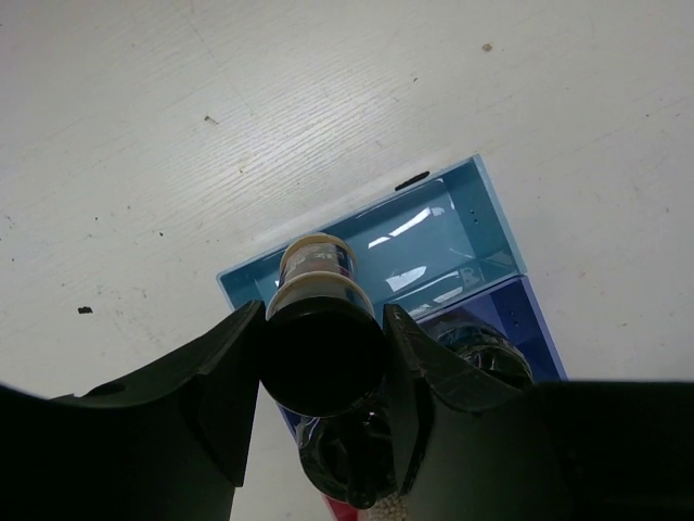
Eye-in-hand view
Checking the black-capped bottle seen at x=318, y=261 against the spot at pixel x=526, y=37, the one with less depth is the black-capped bottle seen at x=318, y=261.
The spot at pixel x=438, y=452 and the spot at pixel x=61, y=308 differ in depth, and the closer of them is the spot at pixel x=438, y=452.
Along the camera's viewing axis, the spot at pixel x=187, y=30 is 30.1cm out.
